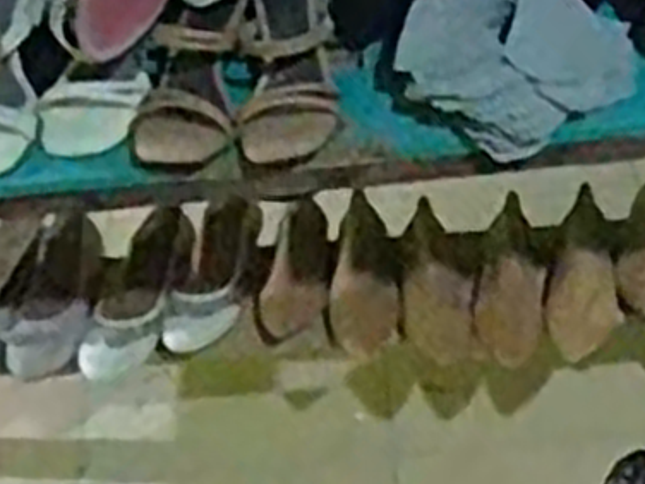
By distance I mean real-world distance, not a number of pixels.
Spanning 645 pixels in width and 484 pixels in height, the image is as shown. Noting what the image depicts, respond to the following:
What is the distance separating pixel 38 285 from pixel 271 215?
11.44 inches

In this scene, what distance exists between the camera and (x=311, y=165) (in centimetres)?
113.4

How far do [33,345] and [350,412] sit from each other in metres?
0.435

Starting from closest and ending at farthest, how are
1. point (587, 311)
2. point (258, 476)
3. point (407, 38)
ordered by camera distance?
point (407, 38) → point (587, 311) → point (258, 476)

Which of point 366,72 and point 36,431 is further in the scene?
point 36,431

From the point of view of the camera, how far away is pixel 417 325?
150.5 centimetres

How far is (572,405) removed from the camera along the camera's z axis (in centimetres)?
168.2

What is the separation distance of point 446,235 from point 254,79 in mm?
458

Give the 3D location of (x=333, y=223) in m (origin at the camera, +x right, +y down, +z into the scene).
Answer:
(0.014, -0.022, 1.615)

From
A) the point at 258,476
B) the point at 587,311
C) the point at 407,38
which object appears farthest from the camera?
the point at 258,476

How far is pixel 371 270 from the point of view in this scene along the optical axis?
5.095 ft

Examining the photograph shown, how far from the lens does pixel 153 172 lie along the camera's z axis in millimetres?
1153

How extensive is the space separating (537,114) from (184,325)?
21.86 inches

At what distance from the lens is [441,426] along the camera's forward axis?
66.64 inches

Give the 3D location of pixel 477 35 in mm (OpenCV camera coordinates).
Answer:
(132, -176, 1114)

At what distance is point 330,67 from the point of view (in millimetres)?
1169

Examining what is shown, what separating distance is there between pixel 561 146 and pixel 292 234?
543 mm

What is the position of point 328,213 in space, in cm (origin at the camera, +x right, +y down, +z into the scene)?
(0.8, -3.5, 161.9)

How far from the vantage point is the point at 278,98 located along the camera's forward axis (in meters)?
1.153

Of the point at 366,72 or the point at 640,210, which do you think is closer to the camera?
the point at 366,72

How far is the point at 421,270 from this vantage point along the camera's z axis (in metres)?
1.515

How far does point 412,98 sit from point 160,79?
24.4cm

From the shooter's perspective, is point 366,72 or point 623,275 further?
point 623,275
